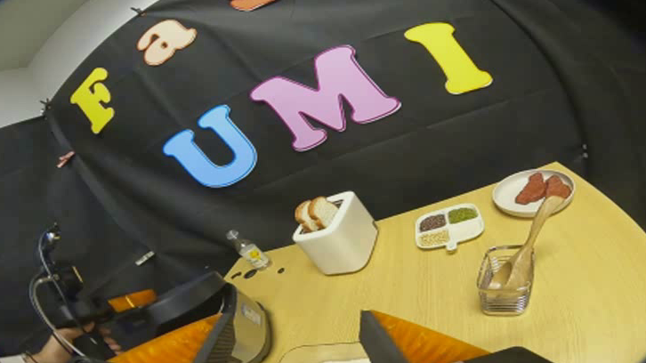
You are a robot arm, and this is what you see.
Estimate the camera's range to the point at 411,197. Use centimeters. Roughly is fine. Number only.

80

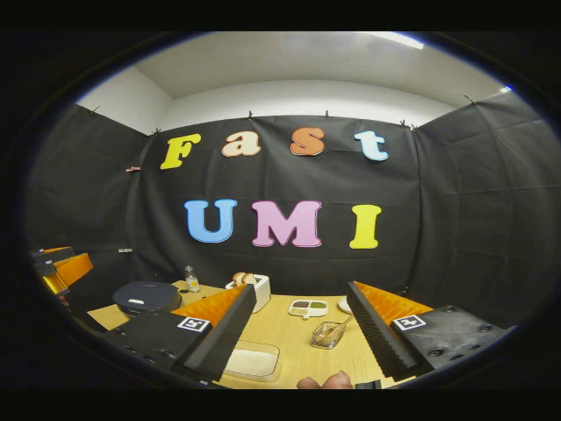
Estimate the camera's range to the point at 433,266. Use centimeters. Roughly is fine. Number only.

61

